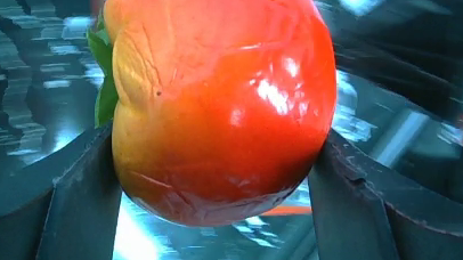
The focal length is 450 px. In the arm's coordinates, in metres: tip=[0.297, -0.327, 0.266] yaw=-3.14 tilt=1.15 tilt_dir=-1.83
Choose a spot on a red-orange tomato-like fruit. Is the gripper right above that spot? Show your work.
Red-orange tomato-like fruit: at (217, 87)
Where the gripper would land: (218, 131)
Gap right in the image ~ -0.025 m
Gap up in the image ~ 0.005 m
Image right, in the arm's axes = (cos(yaw), sin(yaw)) = (cos(-3.14), sin(-3.14)) = (-1.000, -0.002)
Image up, in the arm's axes = (-sin(yaw), cos(yaw)) = (0.002, -1.000)
Move = gap right * image right + gap up * image up = -0.025 * (-1.000, -0.002) + 0.005 * (0.002, -1.000) = (0.025, -0.005) m
Target = tip + move = (0.297, -0.327) + (0.025, -0.005) = (0.322, -0.332) m
Distance to move = sqrt(0.025**2 + (-0.005)**2) = 0.025 m
Lined up (within 0.02 m)? 0.025 >= 0.02, so no
